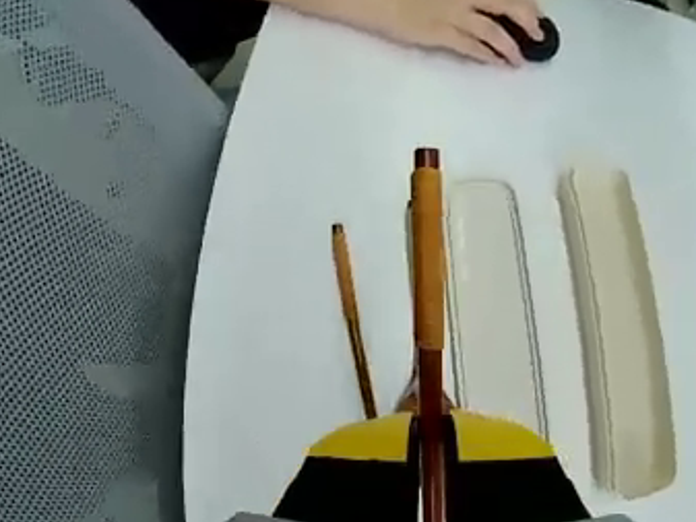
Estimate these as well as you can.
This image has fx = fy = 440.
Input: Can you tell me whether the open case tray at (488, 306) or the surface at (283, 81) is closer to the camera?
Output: the open case tray at (488, 306)
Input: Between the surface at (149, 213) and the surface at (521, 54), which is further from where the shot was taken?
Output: the surface at (521, 54)
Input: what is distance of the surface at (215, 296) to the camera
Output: ~27.6 cm
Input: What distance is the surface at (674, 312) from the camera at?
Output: ~25.9 cm
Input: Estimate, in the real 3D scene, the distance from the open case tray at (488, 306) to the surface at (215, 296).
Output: ~17.5 cm
